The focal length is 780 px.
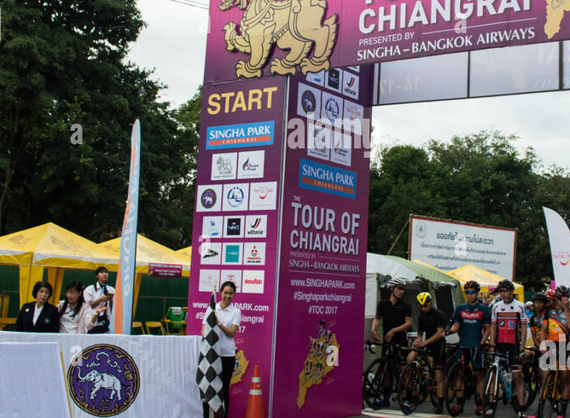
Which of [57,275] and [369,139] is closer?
[369,139]

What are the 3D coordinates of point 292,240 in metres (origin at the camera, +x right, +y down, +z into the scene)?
(0.10, 0.42, 10.44)

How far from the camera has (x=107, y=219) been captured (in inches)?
1141

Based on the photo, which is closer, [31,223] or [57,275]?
[57,275]

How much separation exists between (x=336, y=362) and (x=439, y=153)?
48561mm

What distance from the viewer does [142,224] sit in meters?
31.1

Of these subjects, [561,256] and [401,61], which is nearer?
[401,61]

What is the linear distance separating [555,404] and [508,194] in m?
43.6

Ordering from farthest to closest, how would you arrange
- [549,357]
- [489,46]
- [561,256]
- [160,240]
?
[160,240], [561,256], [549,357], [489,46]

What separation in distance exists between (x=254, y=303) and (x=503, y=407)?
5388 mm

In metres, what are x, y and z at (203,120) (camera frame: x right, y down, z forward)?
(-1.16, -1.27, 11.19)

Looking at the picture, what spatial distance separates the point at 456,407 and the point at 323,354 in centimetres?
223

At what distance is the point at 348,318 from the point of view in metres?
11.5

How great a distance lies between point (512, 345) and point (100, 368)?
226 inches

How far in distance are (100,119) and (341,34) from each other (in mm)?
20216

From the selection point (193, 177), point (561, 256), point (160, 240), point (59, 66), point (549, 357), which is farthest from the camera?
point (193, 177)

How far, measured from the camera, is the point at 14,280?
23.6 metres

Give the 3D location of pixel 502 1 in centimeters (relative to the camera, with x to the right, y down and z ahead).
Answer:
(267, -255, 931)

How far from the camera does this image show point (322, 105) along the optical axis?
1103cm

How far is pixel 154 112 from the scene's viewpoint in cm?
3199

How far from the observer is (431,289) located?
24.0m

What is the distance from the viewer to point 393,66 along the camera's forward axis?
459 inches

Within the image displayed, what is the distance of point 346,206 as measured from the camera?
453 inches
